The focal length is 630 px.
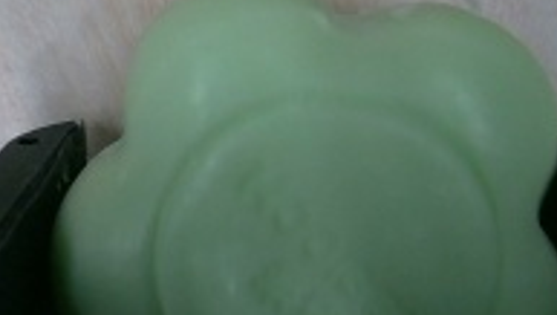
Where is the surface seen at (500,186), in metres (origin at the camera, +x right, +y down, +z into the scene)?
(0.022, 0.003, 0.065)

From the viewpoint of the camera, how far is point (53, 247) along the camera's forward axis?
7.0cm

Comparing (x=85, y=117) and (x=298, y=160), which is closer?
(x=298, y=160)

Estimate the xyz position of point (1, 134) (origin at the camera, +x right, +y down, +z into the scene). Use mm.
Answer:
(-46, -4, 101)

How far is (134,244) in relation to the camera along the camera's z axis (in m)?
0.063

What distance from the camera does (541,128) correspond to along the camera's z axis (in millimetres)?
67

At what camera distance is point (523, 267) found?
0.067 metres

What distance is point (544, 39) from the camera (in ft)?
0.335

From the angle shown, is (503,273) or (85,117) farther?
(85,117)

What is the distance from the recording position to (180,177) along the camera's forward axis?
61 mm

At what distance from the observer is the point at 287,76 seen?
6.0cm

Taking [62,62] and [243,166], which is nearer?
[243,166]

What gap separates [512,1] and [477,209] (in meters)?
0.051

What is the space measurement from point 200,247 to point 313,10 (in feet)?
0.086

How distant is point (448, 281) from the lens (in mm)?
64

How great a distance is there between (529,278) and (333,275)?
21 millimetres

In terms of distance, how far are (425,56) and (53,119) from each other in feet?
0.210

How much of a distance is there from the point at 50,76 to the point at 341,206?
6.0cm

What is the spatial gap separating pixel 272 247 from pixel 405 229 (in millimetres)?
13

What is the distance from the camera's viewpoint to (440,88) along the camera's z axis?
6.2 cm

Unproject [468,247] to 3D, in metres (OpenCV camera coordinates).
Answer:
(0.018, 0.009, 0.063)
